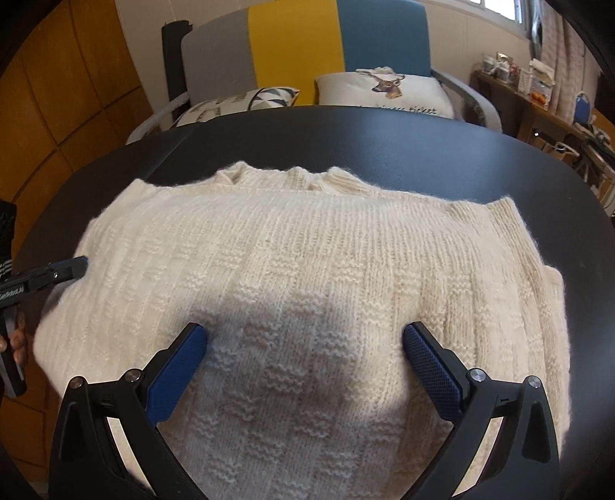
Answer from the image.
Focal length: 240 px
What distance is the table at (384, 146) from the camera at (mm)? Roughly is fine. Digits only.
267
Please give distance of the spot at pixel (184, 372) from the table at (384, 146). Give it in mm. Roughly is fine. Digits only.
306
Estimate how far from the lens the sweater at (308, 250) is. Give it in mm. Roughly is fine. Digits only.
139
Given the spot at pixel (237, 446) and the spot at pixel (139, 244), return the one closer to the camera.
spot at pixel (237, 446)
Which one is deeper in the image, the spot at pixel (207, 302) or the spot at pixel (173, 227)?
spot at pixel (173, 227)
